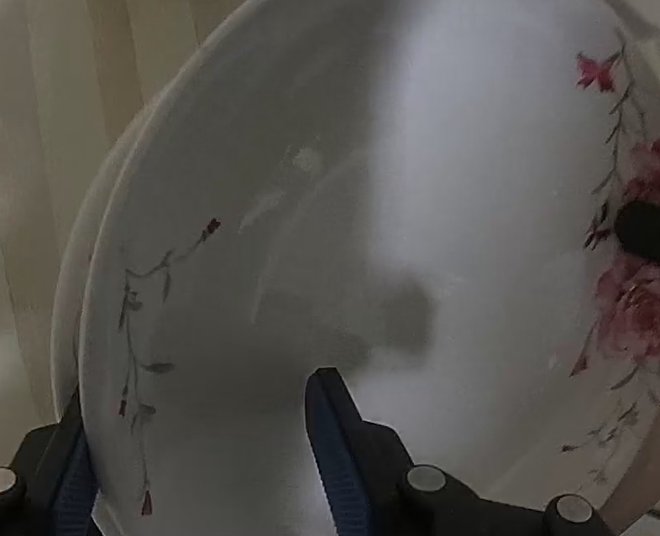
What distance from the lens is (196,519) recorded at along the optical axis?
0.355ft

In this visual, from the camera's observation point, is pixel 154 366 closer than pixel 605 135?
Yes

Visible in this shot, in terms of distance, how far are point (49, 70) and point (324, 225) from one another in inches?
4.03

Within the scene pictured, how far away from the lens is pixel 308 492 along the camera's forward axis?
13.7 cm

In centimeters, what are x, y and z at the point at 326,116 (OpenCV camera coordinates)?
(0.0, -3.6, 12.0)

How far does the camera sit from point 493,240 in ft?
0.523

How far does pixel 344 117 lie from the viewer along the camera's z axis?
0.124 metres

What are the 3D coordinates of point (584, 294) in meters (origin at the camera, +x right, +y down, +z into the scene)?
(0.088, 0.010, 0.162)

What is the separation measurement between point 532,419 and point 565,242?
0.059 meters

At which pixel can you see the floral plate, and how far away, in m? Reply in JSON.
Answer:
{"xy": [374, 224], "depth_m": 0.145}

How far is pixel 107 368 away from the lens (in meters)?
0.085

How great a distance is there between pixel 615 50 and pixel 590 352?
0.317ft

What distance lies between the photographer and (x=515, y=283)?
0.164 metres

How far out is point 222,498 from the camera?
117 mm

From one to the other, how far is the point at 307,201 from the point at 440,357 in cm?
6.8

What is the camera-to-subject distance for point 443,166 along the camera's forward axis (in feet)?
0.481

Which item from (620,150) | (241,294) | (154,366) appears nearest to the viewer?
(154,366)

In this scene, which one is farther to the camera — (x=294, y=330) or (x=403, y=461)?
(x=294, y=330)
